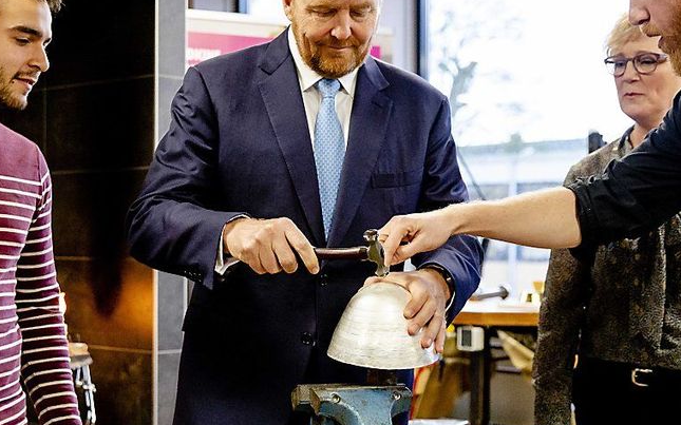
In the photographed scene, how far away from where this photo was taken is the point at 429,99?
7.16 feet

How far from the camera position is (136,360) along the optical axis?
4.64 metres

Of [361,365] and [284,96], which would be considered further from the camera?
[284,96]

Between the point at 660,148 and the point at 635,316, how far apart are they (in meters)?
0.55

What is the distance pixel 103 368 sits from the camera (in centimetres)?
480

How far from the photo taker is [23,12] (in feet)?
7.72

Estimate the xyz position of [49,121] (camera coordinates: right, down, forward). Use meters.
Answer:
(-1.39, -0.43, 5.03)

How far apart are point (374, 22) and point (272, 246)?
579 mm

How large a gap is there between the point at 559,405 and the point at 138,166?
8.40ft

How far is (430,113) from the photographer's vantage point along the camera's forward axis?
85.3 inches

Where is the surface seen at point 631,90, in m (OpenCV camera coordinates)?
(0.69, -0.29, 2.56)

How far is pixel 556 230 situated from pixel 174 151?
751mm

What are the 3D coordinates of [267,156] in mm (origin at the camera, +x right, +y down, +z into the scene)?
(-137, -106, 2000)

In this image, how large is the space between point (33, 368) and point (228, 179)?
2.32 feet

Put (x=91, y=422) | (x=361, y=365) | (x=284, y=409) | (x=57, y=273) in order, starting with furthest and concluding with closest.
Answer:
(x=57, y=273)
(x=91, y=422)
(x=284, y=409)
(x=361, y=365)

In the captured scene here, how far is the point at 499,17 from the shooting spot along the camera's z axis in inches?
232

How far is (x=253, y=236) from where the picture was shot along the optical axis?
1721 millimetres

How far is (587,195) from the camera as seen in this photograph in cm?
209

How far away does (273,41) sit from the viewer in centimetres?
213

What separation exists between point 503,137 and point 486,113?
0.18 m

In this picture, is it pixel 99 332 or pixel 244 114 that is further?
pixel 99 332

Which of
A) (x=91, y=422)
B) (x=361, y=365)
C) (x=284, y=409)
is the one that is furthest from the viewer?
(x=91, y=422)

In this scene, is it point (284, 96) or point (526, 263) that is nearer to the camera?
point (284, 96)
